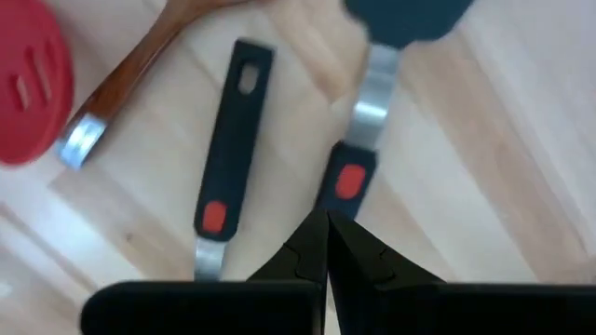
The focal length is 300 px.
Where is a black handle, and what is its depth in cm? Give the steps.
Position in the image: (240, 107)
Endpoints: (212, 239), (254, 45)
Span in the image = sqrt((254 - 212)^2 + (239 - 45)^2) = 198 px
Real span ≈ 11.3 cm
Distance from the camera = focal length * real span / span in the image = 300 * 11.3 / 198 = 17.1 cm
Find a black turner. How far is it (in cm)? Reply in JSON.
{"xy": [402, 21], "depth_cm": 15.8}
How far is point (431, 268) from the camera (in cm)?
21.1
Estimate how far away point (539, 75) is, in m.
0.169
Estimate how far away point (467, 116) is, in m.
0.177
